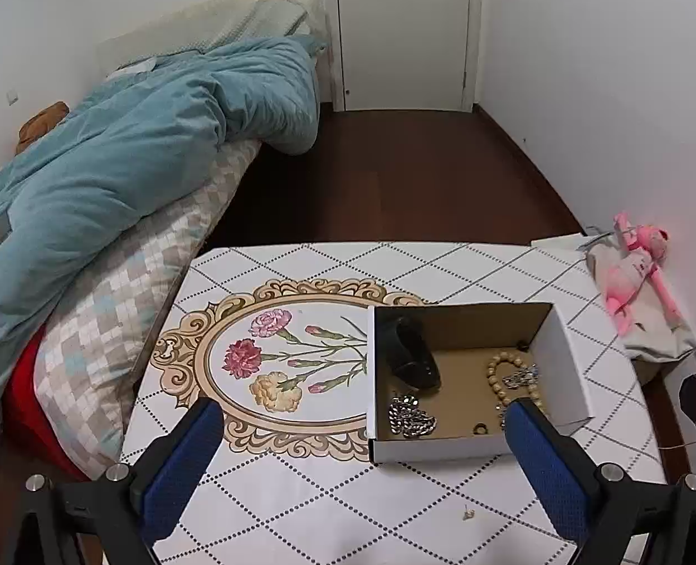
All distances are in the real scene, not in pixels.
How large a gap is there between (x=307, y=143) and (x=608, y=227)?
1091 mm

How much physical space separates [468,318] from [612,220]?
932mm

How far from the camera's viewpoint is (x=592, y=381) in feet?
0.945

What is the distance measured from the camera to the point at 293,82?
1073mm

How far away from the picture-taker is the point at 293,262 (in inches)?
17.26

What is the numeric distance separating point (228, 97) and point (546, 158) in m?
1.271

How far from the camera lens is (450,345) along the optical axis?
0.326 metres

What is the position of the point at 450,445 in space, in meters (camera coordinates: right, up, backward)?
(0.074, -0.118, -0.220)

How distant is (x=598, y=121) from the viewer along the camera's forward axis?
2.652ft

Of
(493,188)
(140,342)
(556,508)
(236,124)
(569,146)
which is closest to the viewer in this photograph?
(556,508)

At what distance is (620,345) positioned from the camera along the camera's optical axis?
1.021 ft

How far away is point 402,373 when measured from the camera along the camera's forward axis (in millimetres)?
274

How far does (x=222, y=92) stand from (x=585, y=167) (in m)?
1.149

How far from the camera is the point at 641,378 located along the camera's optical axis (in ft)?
1.874

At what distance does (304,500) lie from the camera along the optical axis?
242mm

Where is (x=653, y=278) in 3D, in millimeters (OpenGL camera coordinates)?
(759, 23, -598)

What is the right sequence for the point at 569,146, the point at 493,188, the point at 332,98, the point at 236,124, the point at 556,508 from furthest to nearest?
the point at 332,98 → the point at 493,188 → the point at 569,146 → the point at 236,124 → the point at 556,508

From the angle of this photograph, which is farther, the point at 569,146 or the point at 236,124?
the point at 569,146

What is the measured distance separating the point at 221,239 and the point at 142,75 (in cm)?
109.0

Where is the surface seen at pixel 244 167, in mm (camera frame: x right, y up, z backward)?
(-240, 267, -738)

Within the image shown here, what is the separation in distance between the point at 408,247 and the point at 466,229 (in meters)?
0.820

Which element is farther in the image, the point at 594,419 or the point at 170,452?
the point at 594,419

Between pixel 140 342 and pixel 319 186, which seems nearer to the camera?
pixel 140 342
